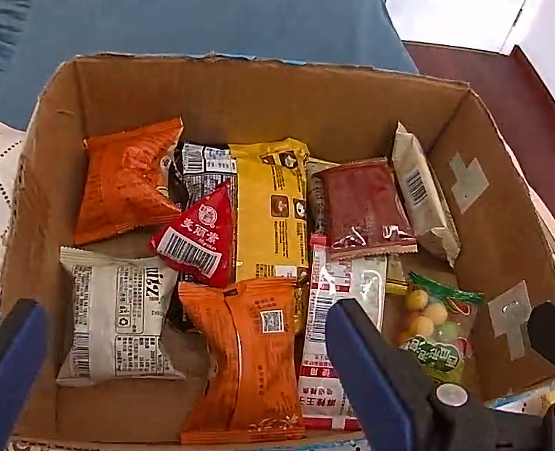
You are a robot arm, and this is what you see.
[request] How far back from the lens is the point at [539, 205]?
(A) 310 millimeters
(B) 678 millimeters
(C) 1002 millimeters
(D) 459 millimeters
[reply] (D) 459 millimeters
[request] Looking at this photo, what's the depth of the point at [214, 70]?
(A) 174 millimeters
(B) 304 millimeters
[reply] (B) 304 millimeters
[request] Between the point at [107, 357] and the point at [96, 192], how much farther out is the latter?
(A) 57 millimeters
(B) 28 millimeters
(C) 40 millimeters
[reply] (C) 40 millimeters
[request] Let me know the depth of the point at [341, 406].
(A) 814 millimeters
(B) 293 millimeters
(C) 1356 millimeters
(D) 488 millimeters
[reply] (B) 293 millimeters
